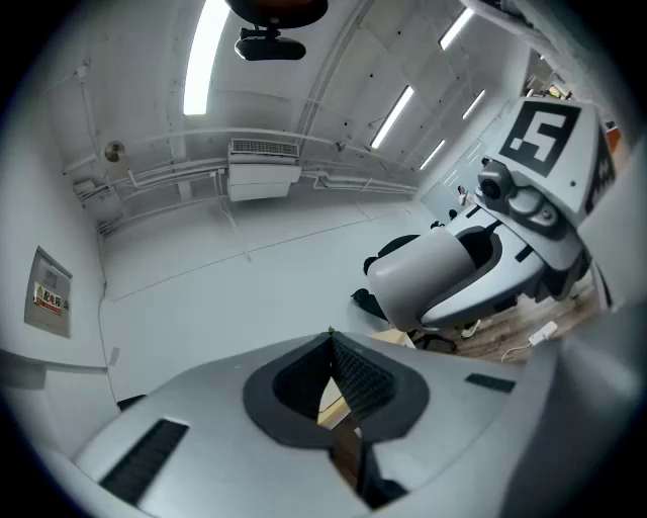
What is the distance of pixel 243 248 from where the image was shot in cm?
167.8

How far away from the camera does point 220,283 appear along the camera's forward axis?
4.512ft

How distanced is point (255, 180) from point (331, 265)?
1476mm

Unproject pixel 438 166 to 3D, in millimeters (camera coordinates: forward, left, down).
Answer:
(4278, -4093, -3296)

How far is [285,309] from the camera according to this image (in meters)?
1.526

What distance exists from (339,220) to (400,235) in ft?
5.539

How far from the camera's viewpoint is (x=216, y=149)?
1.508 m

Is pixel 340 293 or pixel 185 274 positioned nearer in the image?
pixel 185 274

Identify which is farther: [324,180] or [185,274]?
[324,180]

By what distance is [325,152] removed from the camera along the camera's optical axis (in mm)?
2747

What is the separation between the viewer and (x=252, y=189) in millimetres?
1772

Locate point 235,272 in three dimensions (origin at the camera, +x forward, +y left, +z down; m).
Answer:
(1.496, 0.959, 0.161)

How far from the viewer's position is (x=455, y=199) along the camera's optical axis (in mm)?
4258

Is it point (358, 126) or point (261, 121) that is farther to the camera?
point (358, 126)

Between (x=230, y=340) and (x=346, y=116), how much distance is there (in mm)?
3709

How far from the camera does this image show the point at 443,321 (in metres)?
0.100

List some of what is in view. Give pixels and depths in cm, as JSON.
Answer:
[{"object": "held cup", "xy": [433, 278], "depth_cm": 11.5}]

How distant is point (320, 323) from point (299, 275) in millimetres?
600
